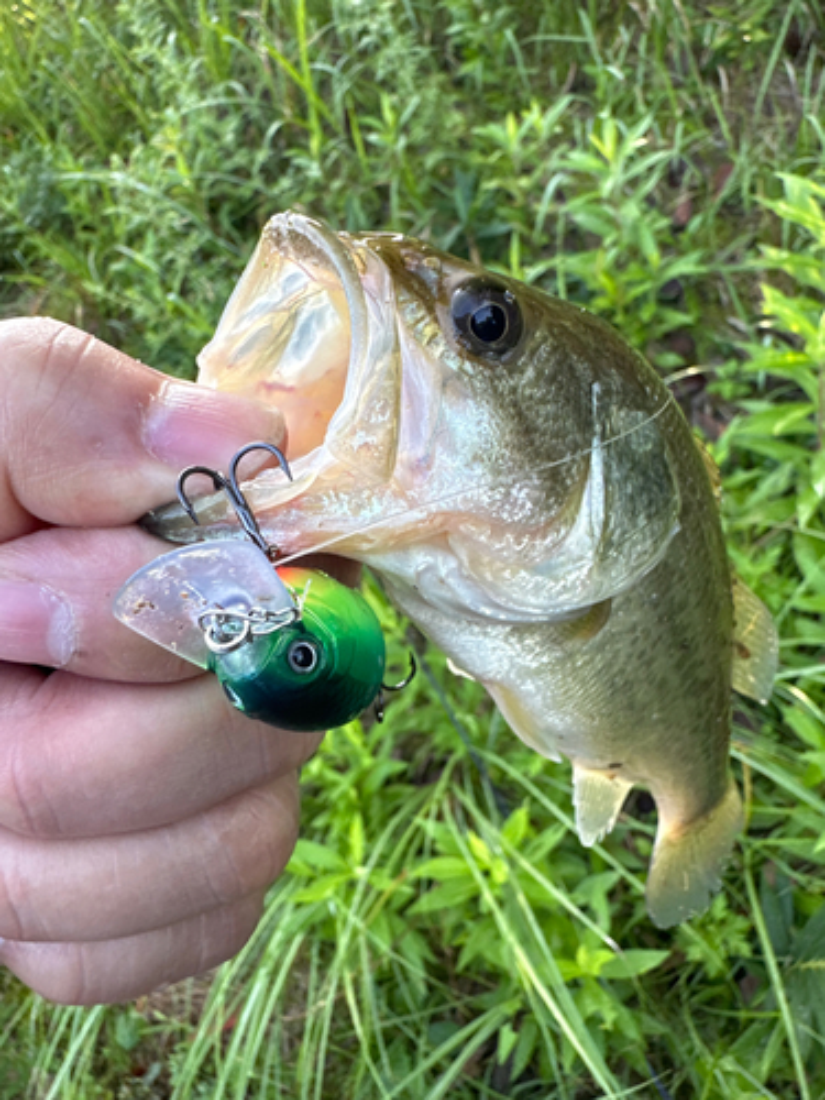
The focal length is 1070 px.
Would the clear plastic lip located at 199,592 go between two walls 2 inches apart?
yes
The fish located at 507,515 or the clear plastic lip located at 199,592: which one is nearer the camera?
clear plastic lip
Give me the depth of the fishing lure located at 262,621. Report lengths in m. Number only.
0.135
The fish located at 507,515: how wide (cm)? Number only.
5.7
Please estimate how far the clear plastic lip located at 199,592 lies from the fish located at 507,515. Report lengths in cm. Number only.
5.8
